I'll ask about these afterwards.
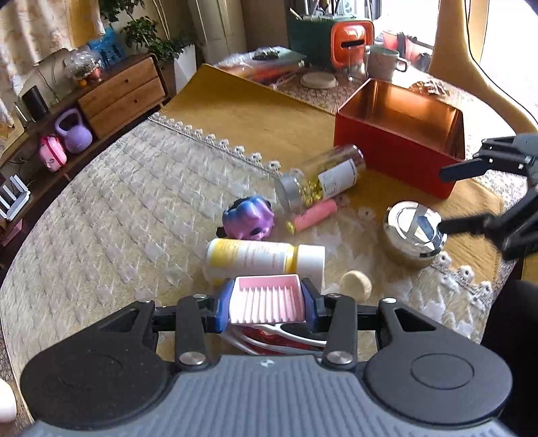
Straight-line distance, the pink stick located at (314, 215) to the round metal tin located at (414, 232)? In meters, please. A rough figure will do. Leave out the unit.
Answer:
0.11
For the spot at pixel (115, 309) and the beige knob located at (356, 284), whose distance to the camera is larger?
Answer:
spot at pixel (115, 309)
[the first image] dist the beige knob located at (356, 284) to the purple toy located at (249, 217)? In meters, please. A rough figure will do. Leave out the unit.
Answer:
0.11
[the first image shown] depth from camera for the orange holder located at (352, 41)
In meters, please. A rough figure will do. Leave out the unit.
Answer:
0.46
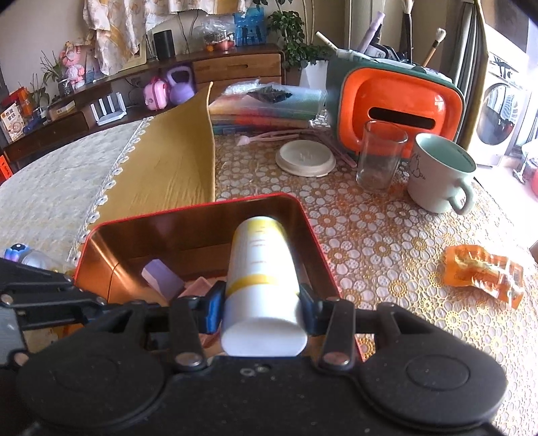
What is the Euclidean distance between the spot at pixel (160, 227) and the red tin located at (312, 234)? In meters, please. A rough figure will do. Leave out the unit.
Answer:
0.12
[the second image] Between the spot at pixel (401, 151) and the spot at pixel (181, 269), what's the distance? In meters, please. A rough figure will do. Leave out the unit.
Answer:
0.26
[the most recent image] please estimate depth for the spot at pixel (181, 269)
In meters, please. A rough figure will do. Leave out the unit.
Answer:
0.22
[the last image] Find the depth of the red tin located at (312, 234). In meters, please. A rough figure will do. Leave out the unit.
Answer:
0.17
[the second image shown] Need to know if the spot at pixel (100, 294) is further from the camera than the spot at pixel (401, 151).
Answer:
nope
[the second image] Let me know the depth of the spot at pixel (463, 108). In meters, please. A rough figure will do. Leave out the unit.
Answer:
0.23
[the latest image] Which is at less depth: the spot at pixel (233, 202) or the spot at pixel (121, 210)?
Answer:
spot at pixel (233, 202)
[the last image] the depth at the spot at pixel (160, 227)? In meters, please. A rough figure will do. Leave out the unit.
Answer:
0.20
